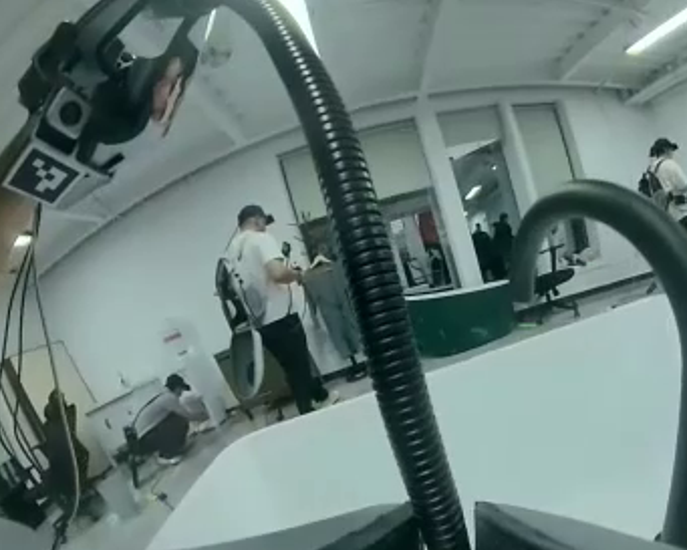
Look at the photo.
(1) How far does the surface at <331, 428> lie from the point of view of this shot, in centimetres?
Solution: 69.7 centimetres or so.
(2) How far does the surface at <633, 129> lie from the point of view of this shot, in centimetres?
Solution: 274.8 centimetres or so.
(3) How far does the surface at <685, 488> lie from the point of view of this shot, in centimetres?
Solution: 6.0 centimetres or so.
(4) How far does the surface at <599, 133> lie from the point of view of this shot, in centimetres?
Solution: 284.4 centimetres or so.
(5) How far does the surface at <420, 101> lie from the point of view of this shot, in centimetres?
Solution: 312.7 centimetres or so.
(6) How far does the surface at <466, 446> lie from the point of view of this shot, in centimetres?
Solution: 59.9 centimetres or so.
